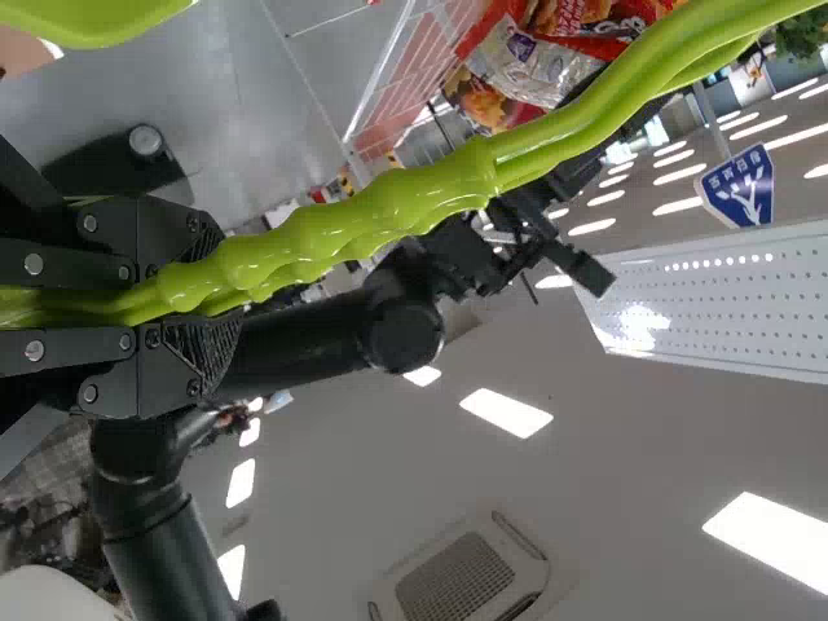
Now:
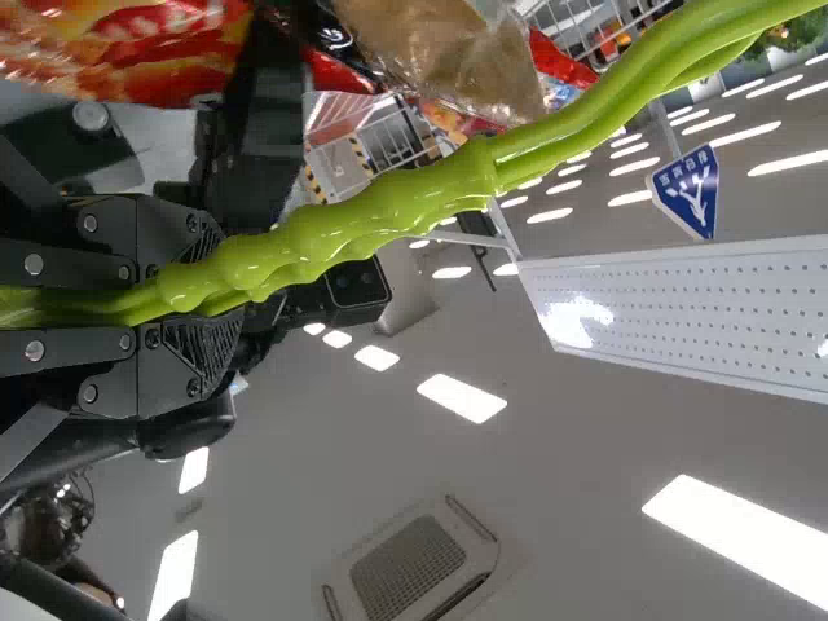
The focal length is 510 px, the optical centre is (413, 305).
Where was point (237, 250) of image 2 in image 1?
moved
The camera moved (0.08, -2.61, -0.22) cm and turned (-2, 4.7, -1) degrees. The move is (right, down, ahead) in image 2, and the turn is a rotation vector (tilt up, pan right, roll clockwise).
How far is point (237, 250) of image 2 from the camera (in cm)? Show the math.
Same point in image 1: it moved, so can't triangulate
Depth ≈ 12.8 cm
